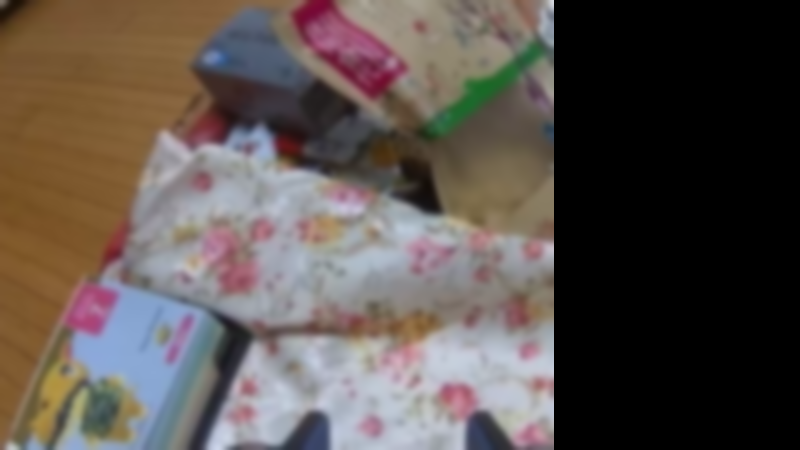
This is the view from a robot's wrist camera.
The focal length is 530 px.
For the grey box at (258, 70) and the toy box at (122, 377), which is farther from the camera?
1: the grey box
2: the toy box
1: the grey box
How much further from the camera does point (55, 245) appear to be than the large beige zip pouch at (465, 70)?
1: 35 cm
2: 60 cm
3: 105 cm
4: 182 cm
2: 60 cm
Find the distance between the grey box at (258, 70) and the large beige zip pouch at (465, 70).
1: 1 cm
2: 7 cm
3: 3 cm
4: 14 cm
4: 14 cm
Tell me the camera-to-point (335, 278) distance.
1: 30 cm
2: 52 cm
1: 30 cm
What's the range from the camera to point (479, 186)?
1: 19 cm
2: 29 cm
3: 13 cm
2: 29 cm
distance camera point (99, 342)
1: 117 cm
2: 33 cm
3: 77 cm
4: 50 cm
2: 33 cm
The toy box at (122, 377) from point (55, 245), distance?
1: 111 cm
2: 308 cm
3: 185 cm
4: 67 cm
4: 67 cm
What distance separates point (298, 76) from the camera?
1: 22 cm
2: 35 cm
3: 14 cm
2: 35 cm
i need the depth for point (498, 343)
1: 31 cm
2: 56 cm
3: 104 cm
1: 31 cm
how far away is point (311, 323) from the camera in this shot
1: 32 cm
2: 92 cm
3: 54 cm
1: 32 cm
